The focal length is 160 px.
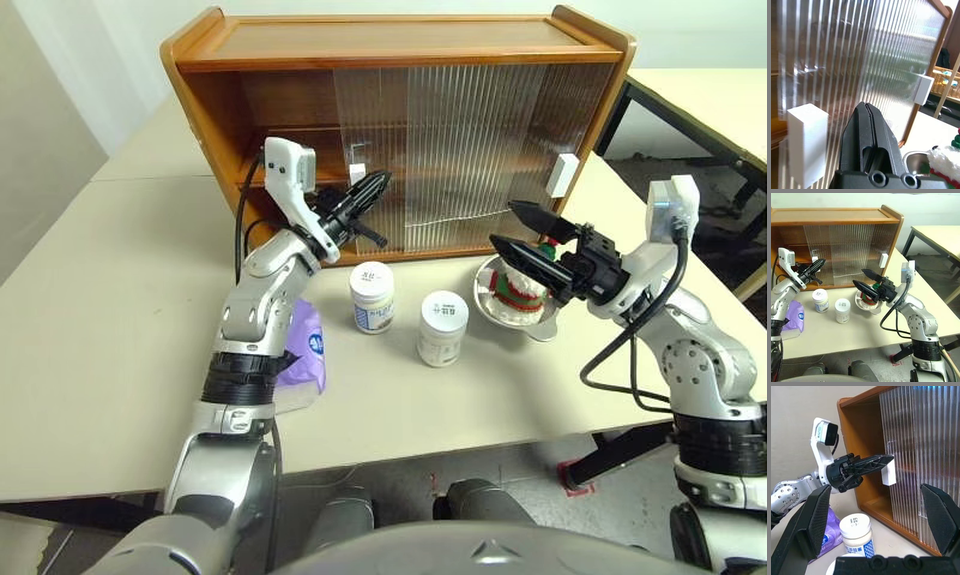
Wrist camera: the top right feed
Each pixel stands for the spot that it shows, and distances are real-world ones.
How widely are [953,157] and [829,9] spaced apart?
274 millimetres

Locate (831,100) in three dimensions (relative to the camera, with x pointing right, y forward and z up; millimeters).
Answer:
(-29, 131, -6)

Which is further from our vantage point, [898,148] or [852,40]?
[852,40]

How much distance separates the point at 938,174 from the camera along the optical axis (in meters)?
0.273

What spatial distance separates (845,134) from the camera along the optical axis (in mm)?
75

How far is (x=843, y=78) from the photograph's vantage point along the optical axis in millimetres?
135

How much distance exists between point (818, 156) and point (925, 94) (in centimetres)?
28.2

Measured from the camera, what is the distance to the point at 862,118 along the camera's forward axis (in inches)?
3.27

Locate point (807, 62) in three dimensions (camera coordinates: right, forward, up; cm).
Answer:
(-3.9, 10.0, 2.1)

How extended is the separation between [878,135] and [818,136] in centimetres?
4.0

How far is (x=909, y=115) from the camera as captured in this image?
0.363 m

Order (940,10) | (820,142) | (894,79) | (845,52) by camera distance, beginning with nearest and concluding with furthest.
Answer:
(820,142)
(845,52)
(894,79)
(940,10)

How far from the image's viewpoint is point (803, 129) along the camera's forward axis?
3.31 inches

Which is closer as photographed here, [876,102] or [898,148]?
[898,148]

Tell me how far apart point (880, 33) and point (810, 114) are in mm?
108

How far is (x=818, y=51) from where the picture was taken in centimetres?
10.5

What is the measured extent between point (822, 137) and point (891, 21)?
132mm

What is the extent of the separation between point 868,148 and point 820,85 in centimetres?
6.7

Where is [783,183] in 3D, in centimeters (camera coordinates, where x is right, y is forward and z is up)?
(-6.6, 11.8, -7.1)

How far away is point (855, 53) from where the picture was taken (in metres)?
0.136

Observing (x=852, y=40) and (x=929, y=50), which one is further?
(x=929, y=50)

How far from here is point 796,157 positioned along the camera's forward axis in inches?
3.68

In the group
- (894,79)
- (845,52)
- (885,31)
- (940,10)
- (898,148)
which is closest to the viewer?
(898,148)
